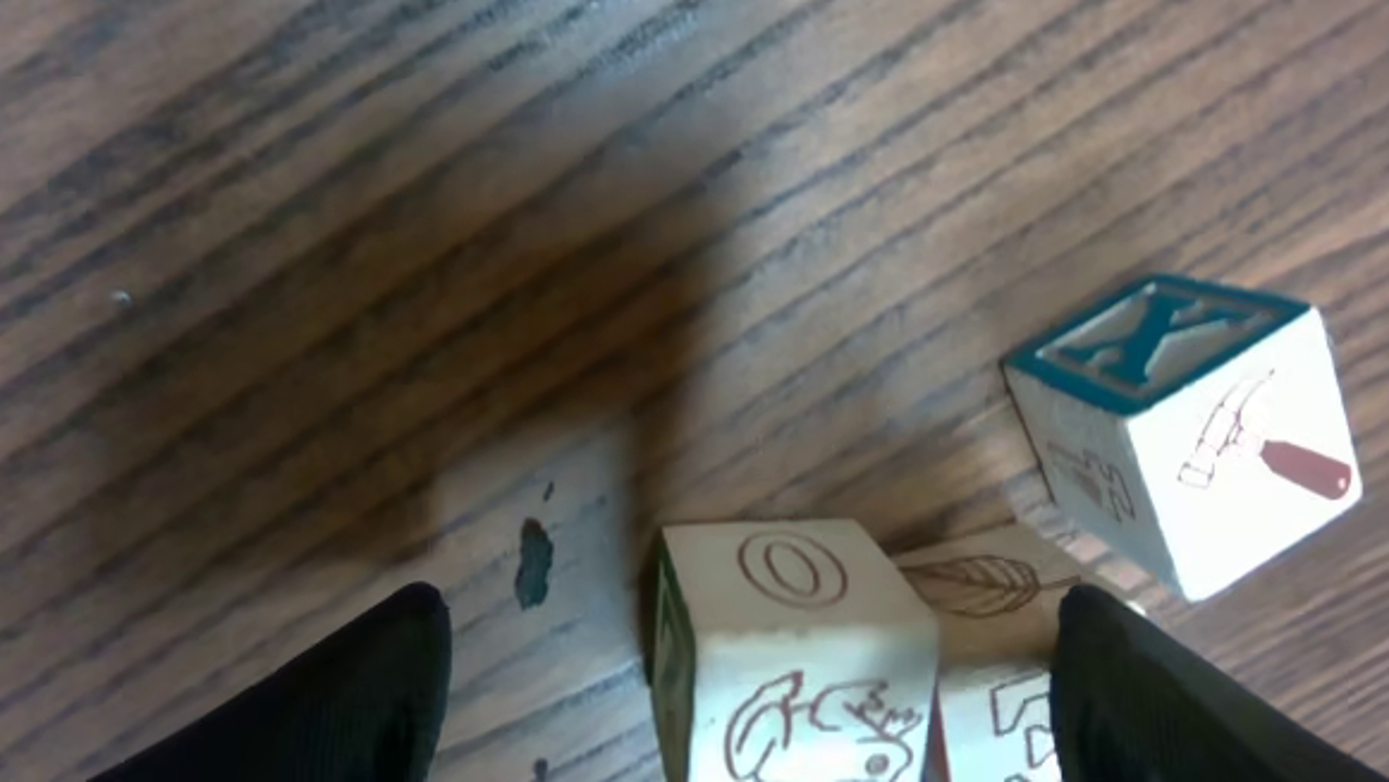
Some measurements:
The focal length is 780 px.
Would the block at (1175, 388) have to move rightward in the picture to reach its centre?
1: no 2: yes
1
Reading the photo left to right like a line of English text, do you come to the cream cube at (993, 577) after or before the photo's centre?
1: before 2: after
2
